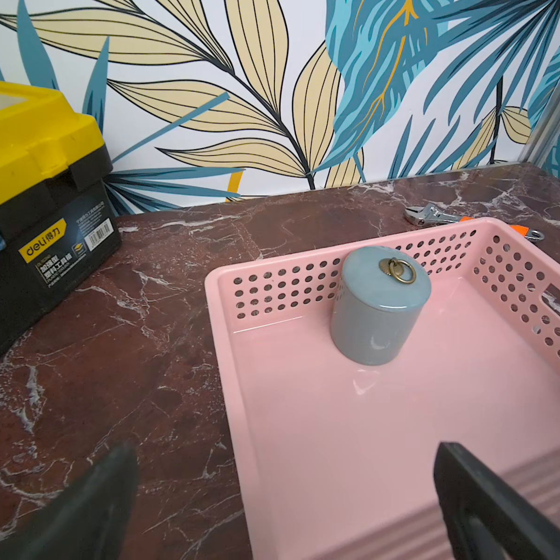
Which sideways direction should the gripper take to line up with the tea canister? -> Right
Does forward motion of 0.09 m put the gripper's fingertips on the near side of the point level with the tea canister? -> Yep
